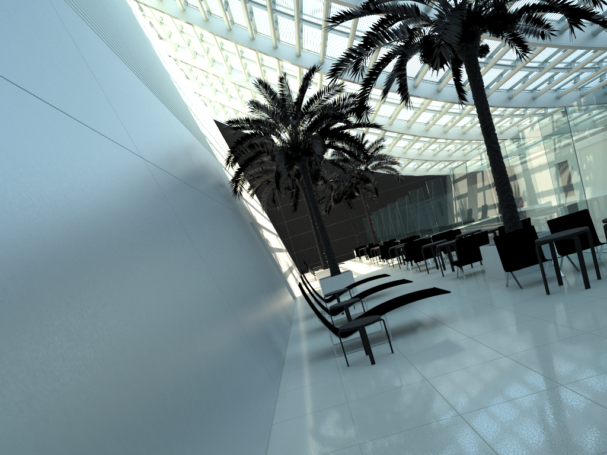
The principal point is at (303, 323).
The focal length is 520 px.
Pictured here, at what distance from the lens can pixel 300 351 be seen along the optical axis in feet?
28.8

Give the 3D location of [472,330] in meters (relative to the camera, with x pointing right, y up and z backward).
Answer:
(2.15, -0.09, -6.55)

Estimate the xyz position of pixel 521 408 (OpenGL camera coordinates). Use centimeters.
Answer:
(162, -63, -382)

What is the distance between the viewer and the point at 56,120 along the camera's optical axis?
391 cm

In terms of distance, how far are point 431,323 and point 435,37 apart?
438 centimetres

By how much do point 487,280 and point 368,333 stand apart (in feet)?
10.5

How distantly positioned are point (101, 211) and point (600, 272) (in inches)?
277

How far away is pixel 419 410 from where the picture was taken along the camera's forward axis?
14.5ft

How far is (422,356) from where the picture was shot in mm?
6078

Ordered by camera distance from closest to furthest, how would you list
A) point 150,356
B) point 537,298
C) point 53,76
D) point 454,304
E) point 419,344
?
point 150,356
point 53,76
point 419,344
point 537,298
point 454,304

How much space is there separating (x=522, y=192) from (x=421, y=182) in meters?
28.9

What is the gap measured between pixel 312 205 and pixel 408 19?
230 inches

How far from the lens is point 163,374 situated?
324 cm

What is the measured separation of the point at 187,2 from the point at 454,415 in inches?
854

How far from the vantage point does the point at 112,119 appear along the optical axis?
19.0ft

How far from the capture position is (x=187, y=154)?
10.7 metres

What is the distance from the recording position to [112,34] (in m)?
9.64

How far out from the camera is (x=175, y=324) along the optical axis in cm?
401

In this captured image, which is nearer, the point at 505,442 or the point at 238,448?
the point at 505,442

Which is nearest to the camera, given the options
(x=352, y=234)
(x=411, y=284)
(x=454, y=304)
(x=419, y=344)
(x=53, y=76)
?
(x=53, y=76)

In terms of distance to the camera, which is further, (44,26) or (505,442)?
(44,26)

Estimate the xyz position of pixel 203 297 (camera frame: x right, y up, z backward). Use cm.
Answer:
(-104, 27, -535)

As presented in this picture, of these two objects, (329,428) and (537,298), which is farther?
(537,298)
